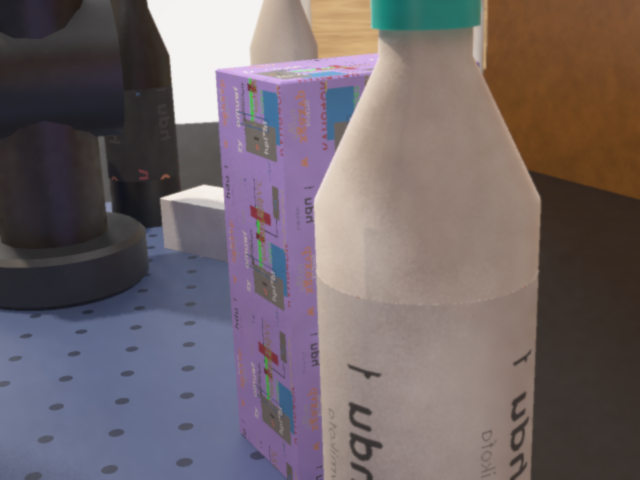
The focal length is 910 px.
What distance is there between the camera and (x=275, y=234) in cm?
35.0

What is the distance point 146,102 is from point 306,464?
431 mm

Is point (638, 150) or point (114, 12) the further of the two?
point (638, 150)

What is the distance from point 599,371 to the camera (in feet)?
6.38

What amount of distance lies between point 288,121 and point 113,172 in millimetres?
451

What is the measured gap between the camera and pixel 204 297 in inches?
23.45

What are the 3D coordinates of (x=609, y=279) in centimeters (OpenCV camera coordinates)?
(79.2, 10.8, 248.0)

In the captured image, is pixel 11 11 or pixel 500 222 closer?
pixel 500 222

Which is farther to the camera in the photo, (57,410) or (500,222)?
(57,410)

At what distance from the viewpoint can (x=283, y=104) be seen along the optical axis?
1.072 ft

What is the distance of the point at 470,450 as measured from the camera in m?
0.25

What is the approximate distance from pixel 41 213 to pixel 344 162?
0.39m

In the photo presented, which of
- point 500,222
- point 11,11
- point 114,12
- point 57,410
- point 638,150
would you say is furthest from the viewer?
point 638,150

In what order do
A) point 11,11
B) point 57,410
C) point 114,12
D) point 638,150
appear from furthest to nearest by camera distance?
point 638,150 → point 114,12 → point 11,11 → point 57,410

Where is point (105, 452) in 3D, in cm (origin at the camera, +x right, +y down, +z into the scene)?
(-9.7, 9.6, 41.0)

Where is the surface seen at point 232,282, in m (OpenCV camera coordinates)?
(-0.038, 0.019, 0.397)

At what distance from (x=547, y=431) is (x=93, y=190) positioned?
1.31 metres

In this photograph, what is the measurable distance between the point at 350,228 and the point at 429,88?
0.139ft

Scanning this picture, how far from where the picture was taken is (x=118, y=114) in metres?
0.58

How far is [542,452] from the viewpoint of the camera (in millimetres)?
1638

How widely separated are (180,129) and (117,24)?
430.2 centimetres

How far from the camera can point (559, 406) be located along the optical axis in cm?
180.1

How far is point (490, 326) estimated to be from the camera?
0.24m
